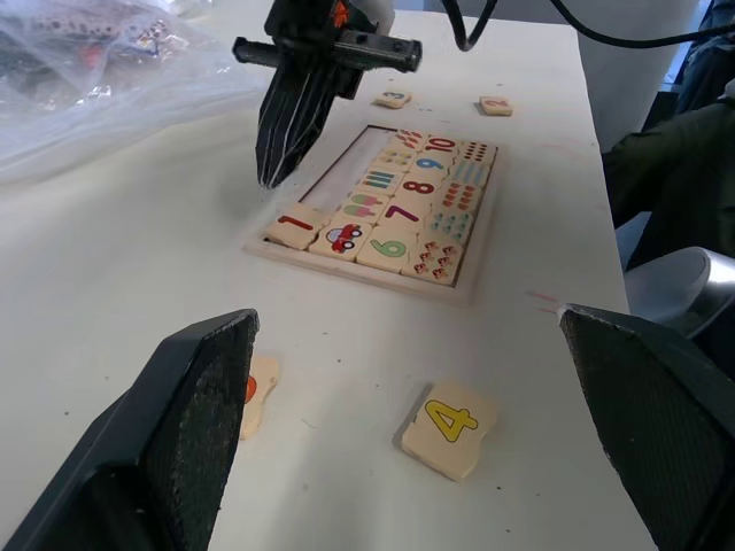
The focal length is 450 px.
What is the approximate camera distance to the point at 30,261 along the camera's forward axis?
0.814ft

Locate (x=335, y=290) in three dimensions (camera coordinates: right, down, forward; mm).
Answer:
(-18, 10, 239)

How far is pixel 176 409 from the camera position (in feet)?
0.20

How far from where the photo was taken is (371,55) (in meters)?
0.23

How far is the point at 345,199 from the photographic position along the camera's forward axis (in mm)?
301

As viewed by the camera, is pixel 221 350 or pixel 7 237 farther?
pixel 7 237

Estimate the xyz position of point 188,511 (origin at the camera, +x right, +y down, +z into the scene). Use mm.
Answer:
(-27, 35, 65)

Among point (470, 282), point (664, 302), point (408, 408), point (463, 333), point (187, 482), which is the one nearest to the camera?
point (187, 482)

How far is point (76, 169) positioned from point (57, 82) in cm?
18.2

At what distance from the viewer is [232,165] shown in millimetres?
340

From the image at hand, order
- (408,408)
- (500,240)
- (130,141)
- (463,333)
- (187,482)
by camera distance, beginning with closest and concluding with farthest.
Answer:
(187,482) → (408,408) → (463,333) → (500,240) → (130,141)

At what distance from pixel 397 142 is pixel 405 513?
0.29 m

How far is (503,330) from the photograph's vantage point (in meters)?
0.22

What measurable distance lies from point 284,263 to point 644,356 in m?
0.20

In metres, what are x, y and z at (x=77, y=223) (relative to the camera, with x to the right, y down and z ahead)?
(-0.182, -0.030, 0.277)

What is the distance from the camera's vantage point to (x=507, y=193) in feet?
1.05

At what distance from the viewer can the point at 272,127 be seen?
0.25m

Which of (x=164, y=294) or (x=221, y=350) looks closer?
(x=221, y=350)

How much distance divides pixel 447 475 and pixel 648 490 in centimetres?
9.9

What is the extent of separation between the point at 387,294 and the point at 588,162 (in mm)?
230

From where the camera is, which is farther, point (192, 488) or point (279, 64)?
point (279, 64)

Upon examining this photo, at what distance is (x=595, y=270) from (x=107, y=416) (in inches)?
10.15

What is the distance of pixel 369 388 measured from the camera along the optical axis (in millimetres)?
191
